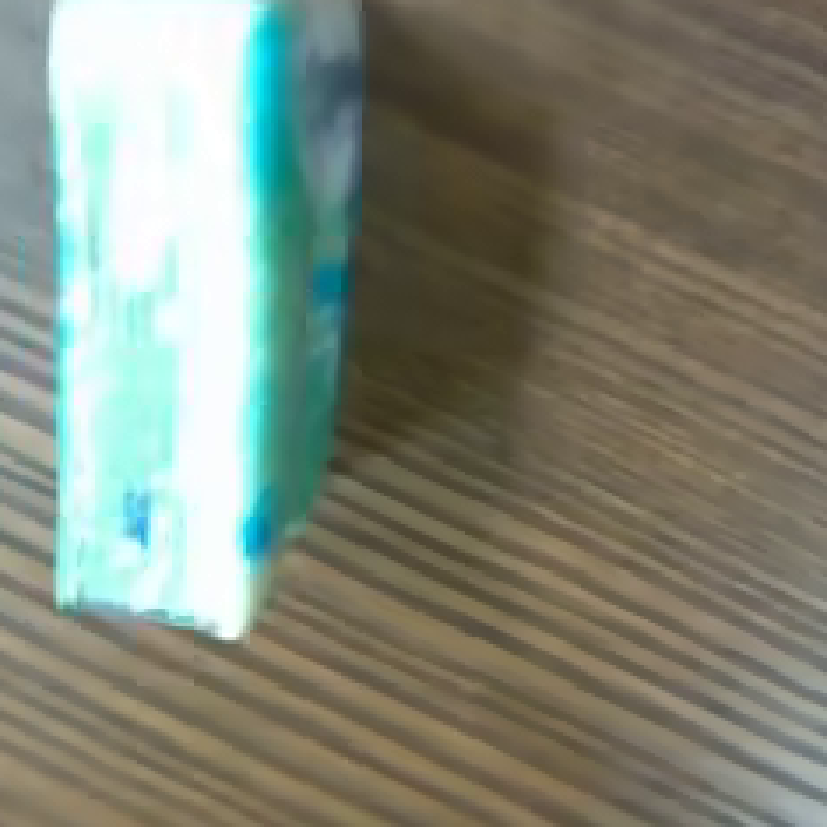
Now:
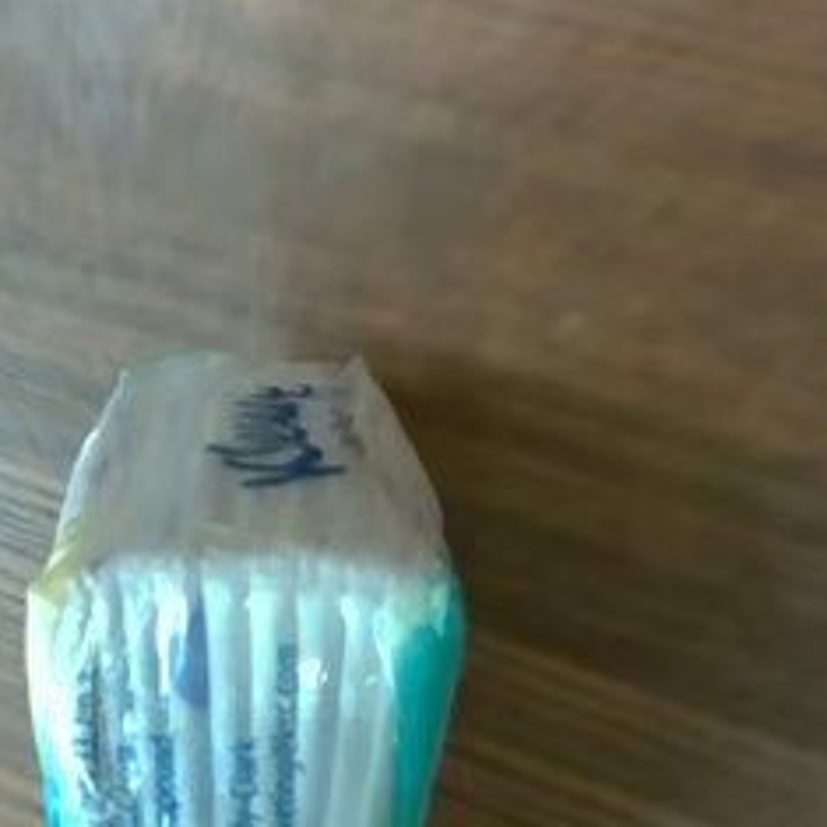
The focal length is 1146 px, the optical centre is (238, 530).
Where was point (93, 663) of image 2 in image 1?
moved
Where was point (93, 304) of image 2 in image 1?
out of view
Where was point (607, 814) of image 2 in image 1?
[483, 277]
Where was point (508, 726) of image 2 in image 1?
[419, 201]
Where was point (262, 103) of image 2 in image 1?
out of view
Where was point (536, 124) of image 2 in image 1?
out of view
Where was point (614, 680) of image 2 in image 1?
[504, 157]
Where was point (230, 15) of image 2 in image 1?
out of view
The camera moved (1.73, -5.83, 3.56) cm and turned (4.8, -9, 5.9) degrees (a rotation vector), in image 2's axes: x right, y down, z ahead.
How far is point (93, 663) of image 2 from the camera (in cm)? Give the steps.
Same point in image 1: it moved, so can't triangulate
Estimated depth ~ 6.1 cm
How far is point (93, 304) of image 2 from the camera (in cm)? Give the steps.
Same point in image 1: out of view, so can't triangulate
Estimated depth ~ 12.5 cm
